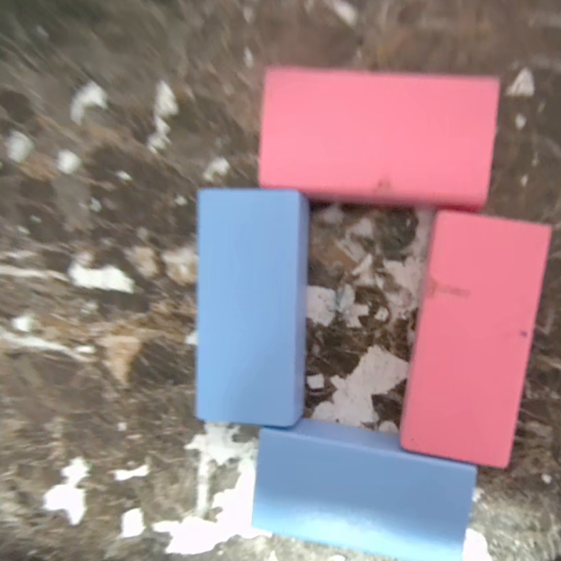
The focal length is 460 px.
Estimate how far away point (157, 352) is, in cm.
14.6
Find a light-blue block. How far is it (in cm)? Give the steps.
Location: (252, 221)
Edges: (197, 306), (305, 308)
Size in the image = sqrt((305 - 197)^2 + (308 - 306)^2) = 108 px
Actual size ≈ 3.0 cm
Depth = focal length * actual size / size in the image = 460 * 3.0 / 108 = 12.8 cm
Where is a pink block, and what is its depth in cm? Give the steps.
Location: (388, 138)
Edges: (262, 130), (492, 144)
Size in the image = sqrt((492 - 262)^2 + (144 - 130)^2) = 230 px
Actual size ≈ 5.9 cm
Depth = focal length * actual size / size in the image = 460 * 5.9 / 230 = 11.8 cm
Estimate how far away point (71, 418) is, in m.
0.15
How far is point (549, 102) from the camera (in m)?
0.13
